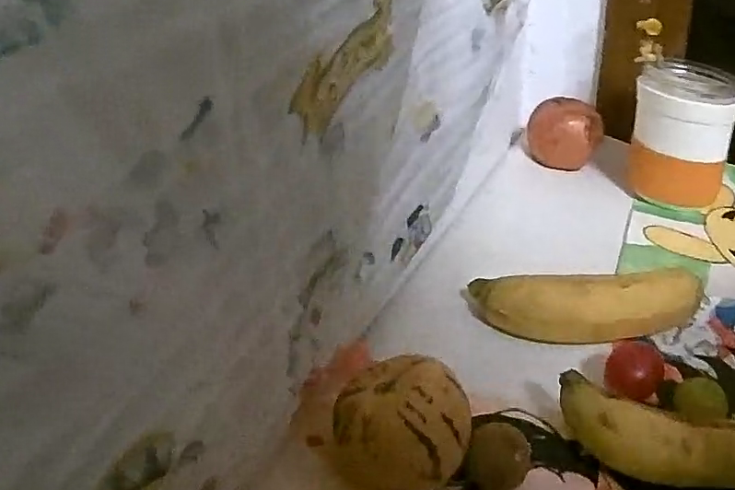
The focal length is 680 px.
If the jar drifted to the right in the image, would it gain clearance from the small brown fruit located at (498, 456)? yes
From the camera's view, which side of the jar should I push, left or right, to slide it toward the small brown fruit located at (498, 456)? right
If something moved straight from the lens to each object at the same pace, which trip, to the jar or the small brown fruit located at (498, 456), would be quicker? the small brown fruit
